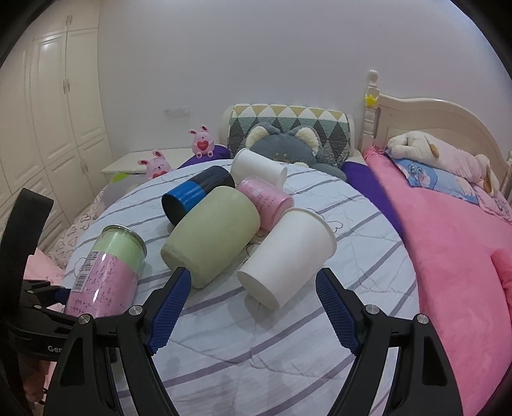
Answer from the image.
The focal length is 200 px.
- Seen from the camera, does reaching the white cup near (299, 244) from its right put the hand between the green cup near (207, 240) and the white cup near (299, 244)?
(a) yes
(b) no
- b
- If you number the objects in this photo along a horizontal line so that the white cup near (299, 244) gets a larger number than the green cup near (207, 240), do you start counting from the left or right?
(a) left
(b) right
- a
